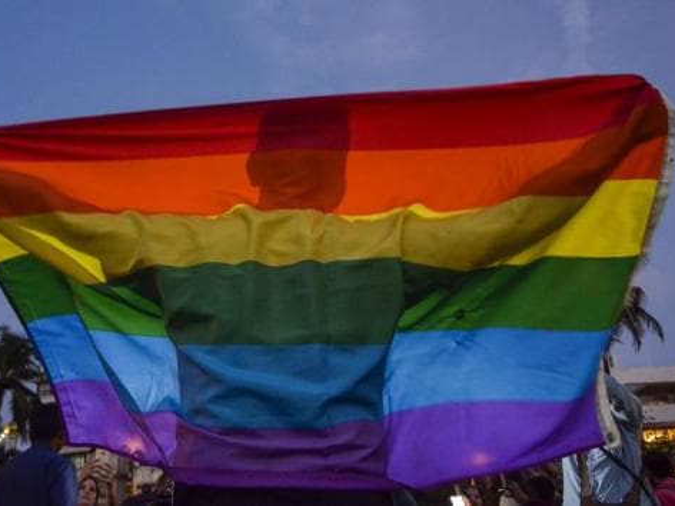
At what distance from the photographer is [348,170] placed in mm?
3243

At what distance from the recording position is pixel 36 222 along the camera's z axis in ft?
10.2

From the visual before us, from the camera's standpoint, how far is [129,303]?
2990 mm

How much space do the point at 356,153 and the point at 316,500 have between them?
1.39 m

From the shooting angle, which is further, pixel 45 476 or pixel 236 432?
pixel 45 476

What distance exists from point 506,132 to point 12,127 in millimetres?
2065

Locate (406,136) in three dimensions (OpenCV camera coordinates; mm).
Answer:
(284, -478, 3325)

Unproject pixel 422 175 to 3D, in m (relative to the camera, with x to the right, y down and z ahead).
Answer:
(0.34, -0.31, 3.27)

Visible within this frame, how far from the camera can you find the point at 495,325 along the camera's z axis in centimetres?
301

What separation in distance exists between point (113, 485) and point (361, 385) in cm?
362

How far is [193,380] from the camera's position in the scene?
2.79 metres

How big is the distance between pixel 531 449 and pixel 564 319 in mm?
497

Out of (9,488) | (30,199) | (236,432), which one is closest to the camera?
(236,432)

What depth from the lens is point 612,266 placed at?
2.99 metres

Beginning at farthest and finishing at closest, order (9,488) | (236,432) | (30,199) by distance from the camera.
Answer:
(9,488)
(30,199)
(236,432)

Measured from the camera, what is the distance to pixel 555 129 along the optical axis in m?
3.26

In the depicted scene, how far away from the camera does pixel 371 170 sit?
326cm

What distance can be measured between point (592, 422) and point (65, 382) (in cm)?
193

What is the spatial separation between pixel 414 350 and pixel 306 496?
0.67 meters

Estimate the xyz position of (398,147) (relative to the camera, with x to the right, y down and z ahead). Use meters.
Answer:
(0.25, -0.43, 3.31)

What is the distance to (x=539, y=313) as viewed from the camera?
118 inches

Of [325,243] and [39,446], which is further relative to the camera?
[39,446]

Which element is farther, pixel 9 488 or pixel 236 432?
pixel 9 488
